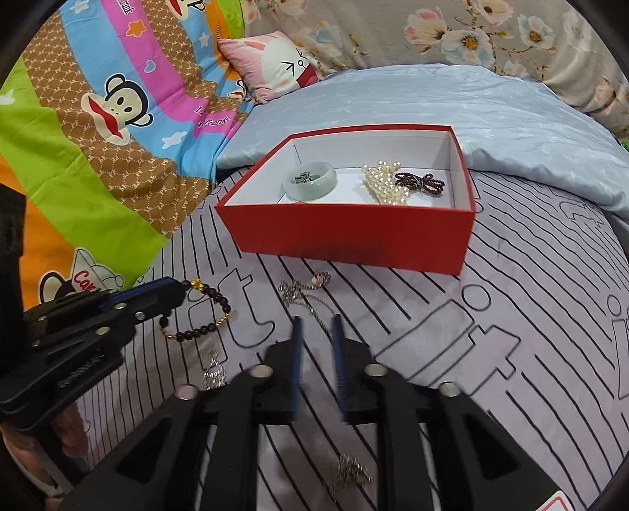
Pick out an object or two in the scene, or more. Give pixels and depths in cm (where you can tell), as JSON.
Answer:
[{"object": "striped grey sheet", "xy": [491, 315], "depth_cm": 14.4}, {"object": "bright monkey-print blanket", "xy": [98, 118]}]

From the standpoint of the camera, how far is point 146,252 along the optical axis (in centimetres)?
35.6

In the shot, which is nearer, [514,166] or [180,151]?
[514,166]

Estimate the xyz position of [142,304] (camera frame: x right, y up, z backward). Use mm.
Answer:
(-101, -23, -114)

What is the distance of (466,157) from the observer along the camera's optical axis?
249 mm

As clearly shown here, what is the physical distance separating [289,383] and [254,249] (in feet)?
0.645

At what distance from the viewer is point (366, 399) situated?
0.221ft

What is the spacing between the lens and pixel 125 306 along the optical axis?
0.103 meters

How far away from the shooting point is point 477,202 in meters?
0.221

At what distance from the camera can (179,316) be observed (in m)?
0.226

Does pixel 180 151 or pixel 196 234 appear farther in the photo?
pixel 180 151

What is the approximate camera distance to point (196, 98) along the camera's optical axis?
0.521 m

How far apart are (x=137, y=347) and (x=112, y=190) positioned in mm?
309

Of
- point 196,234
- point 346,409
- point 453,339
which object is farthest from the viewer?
point 196,234

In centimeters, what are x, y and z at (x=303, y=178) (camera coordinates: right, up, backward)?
(-1.6, 11.2, -30.4)

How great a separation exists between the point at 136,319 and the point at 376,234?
0.170 metres

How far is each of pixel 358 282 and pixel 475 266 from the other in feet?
0.340

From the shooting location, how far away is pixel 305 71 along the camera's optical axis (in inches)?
30.43
